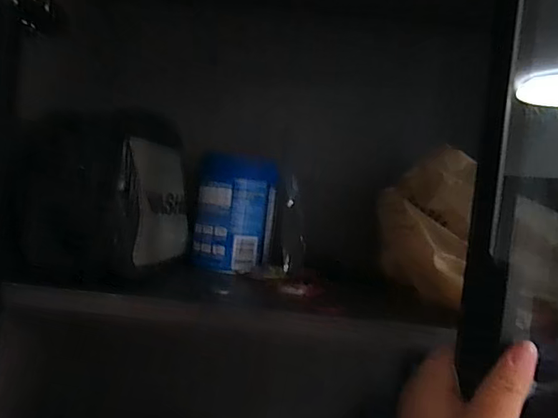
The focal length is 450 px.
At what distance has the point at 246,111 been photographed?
61.1cm

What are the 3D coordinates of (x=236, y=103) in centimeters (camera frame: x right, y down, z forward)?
(-5.7, -14.1, 60.6)

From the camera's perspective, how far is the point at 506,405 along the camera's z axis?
246mm

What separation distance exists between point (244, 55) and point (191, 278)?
0.30 m

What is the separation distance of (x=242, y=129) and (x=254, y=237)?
0.16 m

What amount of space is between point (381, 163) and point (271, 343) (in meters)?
0.30

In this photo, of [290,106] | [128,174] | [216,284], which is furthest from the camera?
[290,106]

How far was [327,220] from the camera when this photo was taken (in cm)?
66.6

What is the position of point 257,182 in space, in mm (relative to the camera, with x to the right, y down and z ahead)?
(-25, -31, 541)

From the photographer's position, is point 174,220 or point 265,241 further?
point 265,241

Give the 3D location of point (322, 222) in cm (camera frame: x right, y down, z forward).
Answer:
(6.3, 2.0, 66.5)

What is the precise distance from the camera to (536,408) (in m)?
0.57

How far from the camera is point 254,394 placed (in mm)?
612

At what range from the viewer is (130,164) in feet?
1.27

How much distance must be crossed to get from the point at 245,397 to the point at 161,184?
0.32 meters

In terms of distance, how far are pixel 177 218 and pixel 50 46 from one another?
0.21 m

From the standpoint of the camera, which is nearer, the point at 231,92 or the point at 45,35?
the point at 45,35

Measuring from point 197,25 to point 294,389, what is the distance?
19.59 inches

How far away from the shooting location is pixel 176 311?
53.8 centimetres

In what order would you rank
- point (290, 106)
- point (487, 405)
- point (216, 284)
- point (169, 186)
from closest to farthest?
1. point (487, 405)
2. point (169, 186)
3. point (216, 284)
4. point (290, 106)

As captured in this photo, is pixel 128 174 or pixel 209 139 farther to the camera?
pixel 209 139

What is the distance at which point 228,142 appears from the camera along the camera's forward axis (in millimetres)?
602

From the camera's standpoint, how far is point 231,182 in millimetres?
530
